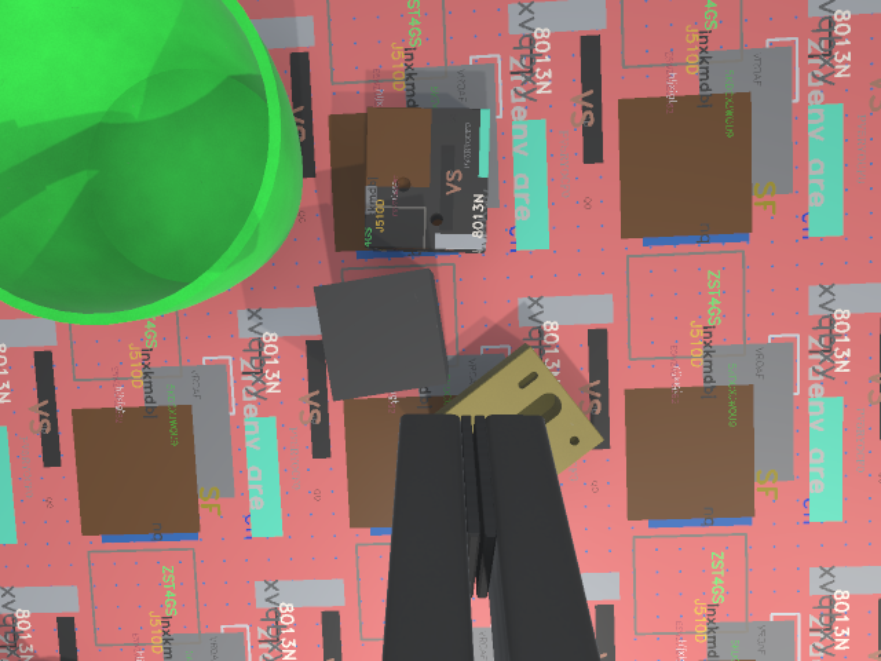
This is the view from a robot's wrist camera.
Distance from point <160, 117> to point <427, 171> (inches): 6 in
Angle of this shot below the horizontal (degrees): 86°
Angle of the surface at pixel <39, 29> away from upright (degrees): 10°
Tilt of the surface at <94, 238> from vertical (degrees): 16°
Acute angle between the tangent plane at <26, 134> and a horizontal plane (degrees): 77°
